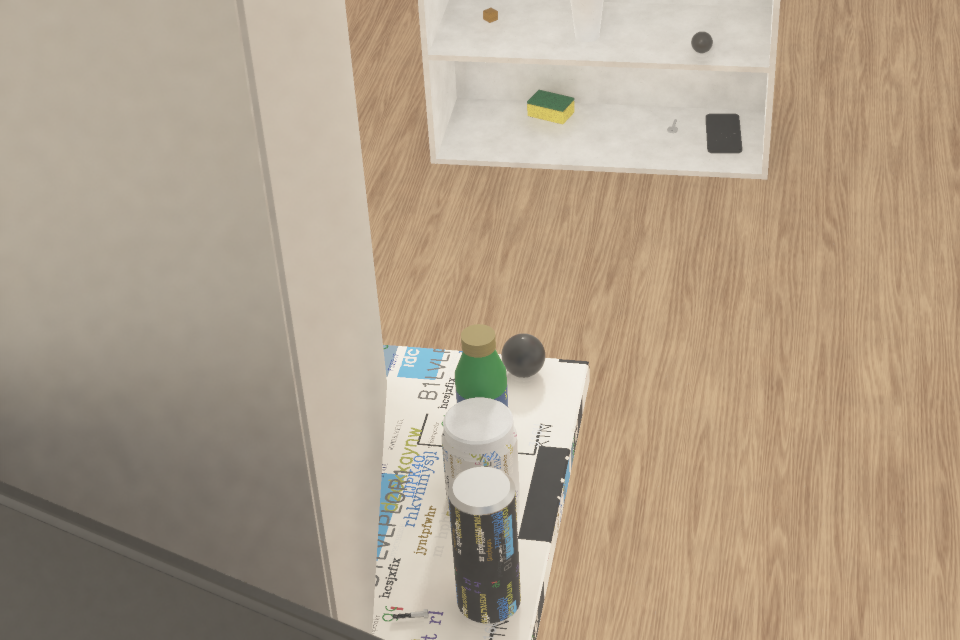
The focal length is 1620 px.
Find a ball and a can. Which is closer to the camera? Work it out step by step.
Ball: pixel (523, 355), depth: about 154.2 cm
Can: pixel (485, 544), depth: about 126.4 cm
Comparison: 126.4 < 154.2
Closer to the camera: can
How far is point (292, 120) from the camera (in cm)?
97.6
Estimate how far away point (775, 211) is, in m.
3.211
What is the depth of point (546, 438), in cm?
150.0
